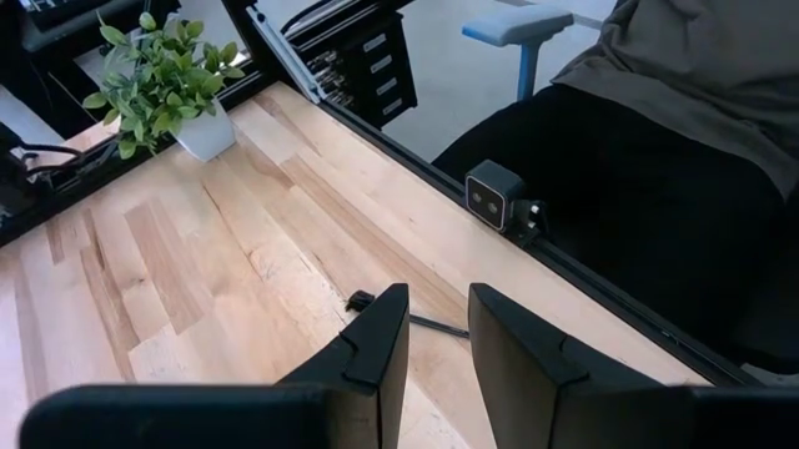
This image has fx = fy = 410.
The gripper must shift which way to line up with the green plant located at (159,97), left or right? Looks like left.
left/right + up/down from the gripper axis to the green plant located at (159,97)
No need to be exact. Move 0.27 metres to the left and 0.04 metres up.
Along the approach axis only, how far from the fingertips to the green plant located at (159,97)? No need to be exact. Looks like 0.35 metres.
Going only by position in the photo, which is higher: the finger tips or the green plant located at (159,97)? In the photo, the green plant located at (159,97) appears higher than the finger tips.
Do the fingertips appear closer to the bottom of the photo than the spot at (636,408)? No.
